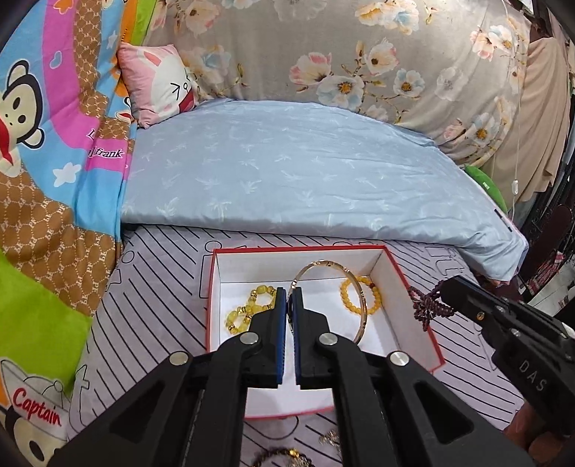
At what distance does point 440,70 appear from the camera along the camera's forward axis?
2.319 ft

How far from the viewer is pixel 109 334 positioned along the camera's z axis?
0.647 feet

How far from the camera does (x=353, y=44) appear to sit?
0.70 metres

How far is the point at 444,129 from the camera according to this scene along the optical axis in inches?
35.77

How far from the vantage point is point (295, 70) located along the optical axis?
0.82 m

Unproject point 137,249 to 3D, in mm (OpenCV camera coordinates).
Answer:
(-239, 25, 306)

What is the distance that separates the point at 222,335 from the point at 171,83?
0.85m

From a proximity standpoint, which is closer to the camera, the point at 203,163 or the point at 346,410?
the point at 346,410

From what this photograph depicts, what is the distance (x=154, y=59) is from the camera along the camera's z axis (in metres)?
0.52

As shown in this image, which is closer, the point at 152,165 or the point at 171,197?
the point at 171,197

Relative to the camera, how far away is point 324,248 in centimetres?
28.2

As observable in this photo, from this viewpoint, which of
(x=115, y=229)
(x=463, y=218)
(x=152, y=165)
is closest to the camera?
(x=115, y=229)

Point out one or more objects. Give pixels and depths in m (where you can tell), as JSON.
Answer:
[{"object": "folded light-blue quilt", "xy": [307, 179], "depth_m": 0.464}, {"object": "twisted yellow bead bracelet", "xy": [248, 309]}, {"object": "cartoon blanket", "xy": [36, 179]}, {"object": "pink pillow", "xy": [159, 86], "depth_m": 0.579}, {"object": "thin gold bangle", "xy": [326, 263]}]

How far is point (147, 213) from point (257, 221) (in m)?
0.19

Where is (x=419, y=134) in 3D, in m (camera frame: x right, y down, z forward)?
(0.696, -0.522, 0.976)

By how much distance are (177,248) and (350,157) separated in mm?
506

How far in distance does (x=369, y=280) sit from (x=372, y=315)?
5.7 centimetres

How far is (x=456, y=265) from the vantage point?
382 mm
